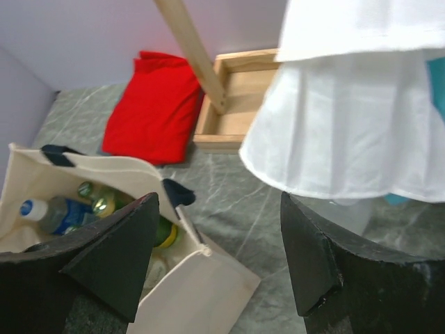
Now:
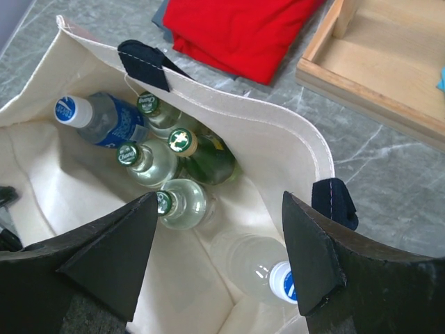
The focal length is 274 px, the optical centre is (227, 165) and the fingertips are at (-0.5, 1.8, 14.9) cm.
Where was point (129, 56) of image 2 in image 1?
[47, 152]
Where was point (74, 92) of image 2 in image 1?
[35, 196]
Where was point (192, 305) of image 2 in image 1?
out of view
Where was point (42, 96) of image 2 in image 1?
[14, 199]
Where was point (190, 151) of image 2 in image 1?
[109, 210]
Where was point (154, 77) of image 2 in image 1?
[63, 161]
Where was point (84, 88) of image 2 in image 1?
[41, 191]
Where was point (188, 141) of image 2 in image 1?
[104, 203]
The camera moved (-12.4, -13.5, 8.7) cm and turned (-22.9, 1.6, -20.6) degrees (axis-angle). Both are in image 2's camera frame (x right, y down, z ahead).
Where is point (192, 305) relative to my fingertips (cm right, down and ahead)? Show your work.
Same point in image 1: out of view, so can't triangulate
Estimated depth ≈ 30.1 cm
Right of the camera = (x − centre x) × depth ÷ focal length = (192 − 227) × 30.1 ÷ 274 = -3.8 cm
Down from the camera = (y − centre y) × depth ÷ focal length = (305 − 165) × 30.1 ÷ 274 = 15.4 cm
From the fingertips = (right, down, depth) − fingertips = (-3.8, 15.4, 30.1) − (-0.5, 1.8, 14.9) = (-3.3, 13.6, 15.2) cm
Would closing now pinch that exact spot? no
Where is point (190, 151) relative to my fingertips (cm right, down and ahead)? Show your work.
Same point in image 1: (109, 210)
Lens distortion: small
Without the rotation = (109, 210) rotated by (22.9, -1.6, 20.6) degrees = (106, 52)
Parallax in y = 52 − 151 = -99 px
Pixels from centre = 52 − 165 = -113 px
Depth = (focal length × move down − pixels from centre × move ahead) ÷ parallax = (274 × (-13.5) − (-113) × 8.7) ÷ (-99) = (-3699 − (-983.1)) ÷ (-99) = -2715.9 ÷ (-99) = 27.4 cm
Right of the camera = (x − centre x) × depth ÷ focal length = (190 − 227) × 27.4 ÷ 274 = -3.7 cm
Down from the camera = (y − centre y) × depth ÷ focal length = (151 − 165) × 27.4 ÷ 274 = -1.4 cm
From the fingertips = (right, down, depth) − fingertips = (-3.7, -1.4, 27.4) − (-0.5, 1.8, 14.9) = (-3.2, -3.2, 12.5) cm
Would closing now pinch that exact spot? no
